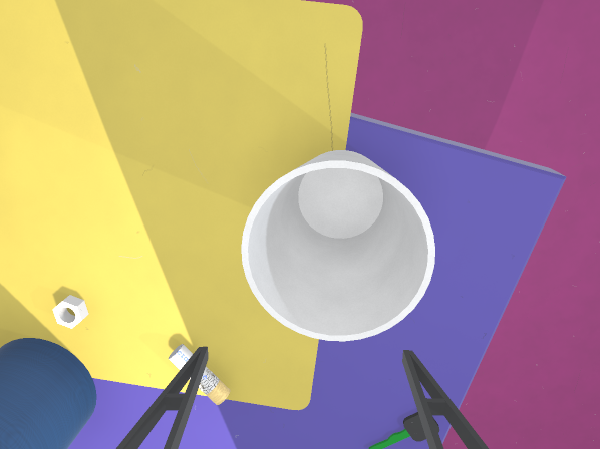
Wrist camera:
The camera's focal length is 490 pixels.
[request] Does the gap between the lens and the cup @ <338, 249> exceed 10 cm?
[reply] Yes
[request] From this vantage point, how far off is the battery @ <209, 378>? [centimeters]
[reply] 35.0 cm
[request] Report the point-to-point distance between the cup @ <338, 249> and the key @ <409, 431>. [centimeters]
[reply] 15.7 cm
